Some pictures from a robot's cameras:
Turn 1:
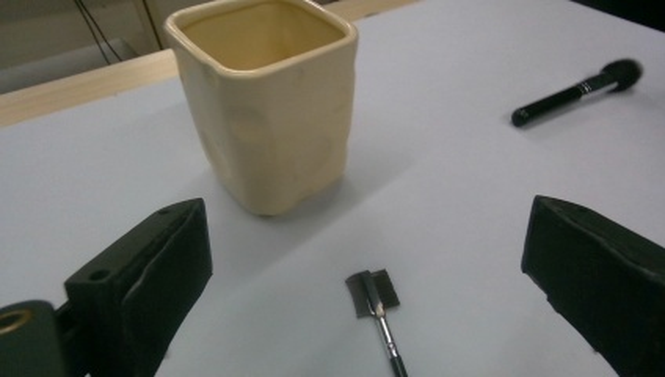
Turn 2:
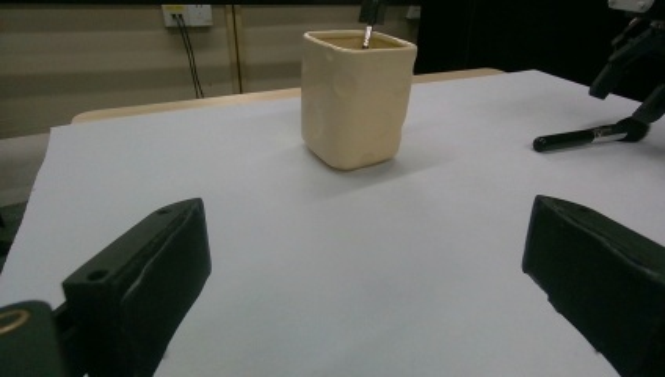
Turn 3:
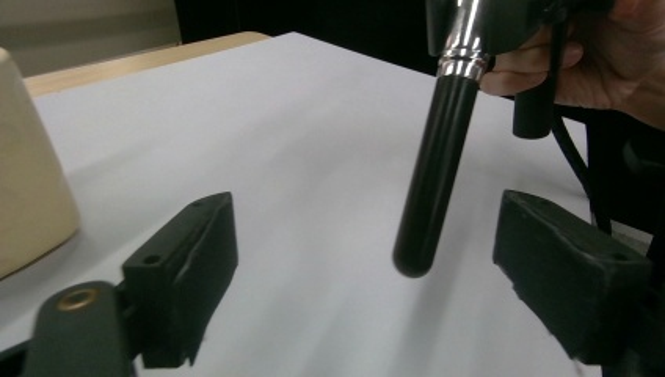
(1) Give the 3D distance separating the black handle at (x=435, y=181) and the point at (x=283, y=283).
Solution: It's about 120 mm.
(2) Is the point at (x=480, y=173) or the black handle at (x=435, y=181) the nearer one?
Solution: The black handle at (x=435, y=181) is nearer the lens.
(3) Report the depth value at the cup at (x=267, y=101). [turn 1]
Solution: Maybe 155 mm.
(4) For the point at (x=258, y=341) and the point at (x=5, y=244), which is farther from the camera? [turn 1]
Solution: That would be the point at (x=5, y=244).
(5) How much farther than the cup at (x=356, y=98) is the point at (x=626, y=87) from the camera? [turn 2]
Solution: The gap is 682 mm.
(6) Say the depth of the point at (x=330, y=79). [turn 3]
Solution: Estimated at 470 mm.
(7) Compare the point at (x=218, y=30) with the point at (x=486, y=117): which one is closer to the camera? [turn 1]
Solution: The point at (x=218, y=30) is in front.
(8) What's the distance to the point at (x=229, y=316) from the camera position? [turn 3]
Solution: About 184 mm.
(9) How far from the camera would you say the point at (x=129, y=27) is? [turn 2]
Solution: 1193 mm, roughly.
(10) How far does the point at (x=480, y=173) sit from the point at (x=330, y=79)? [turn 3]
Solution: About 244 mm.
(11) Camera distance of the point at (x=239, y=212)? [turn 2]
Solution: The camera is 262 mm from the point at (x=239, y=212).
